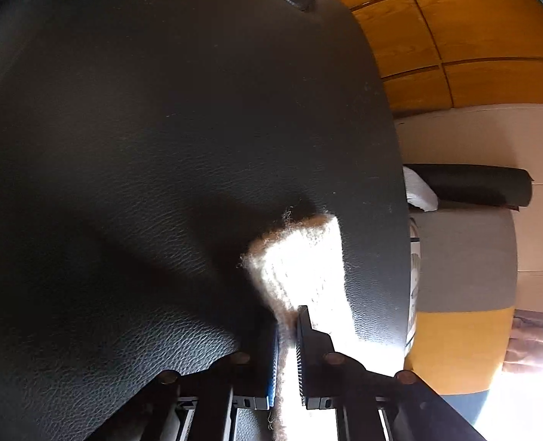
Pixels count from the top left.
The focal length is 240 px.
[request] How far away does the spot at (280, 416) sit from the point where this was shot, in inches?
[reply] 4.3 inches
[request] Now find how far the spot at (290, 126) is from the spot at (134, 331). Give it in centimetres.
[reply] 14.9 centimetres
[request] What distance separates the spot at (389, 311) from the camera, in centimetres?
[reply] 25.5 centimetres
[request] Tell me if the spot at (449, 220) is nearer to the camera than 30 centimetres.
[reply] no
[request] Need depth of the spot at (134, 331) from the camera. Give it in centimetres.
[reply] 7.4 centimetres
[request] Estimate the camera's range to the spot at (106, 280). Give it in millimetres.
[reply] 71 millimetres
